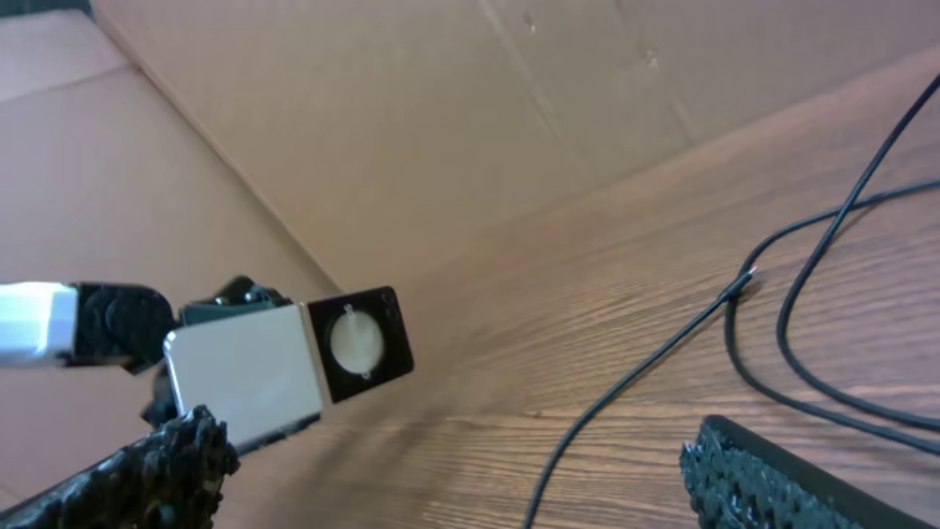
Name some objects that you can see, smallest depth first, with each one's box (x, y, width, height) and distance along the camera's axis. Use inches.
- brown cardboard sheet: [0, 367, 150, 141]; 30.2 in
- brown cardboard sheet: [95, 0, 845, 288]; 30.5 in
- brown cardboard sheet: [0, 69, 333, 237]; 35.6 in

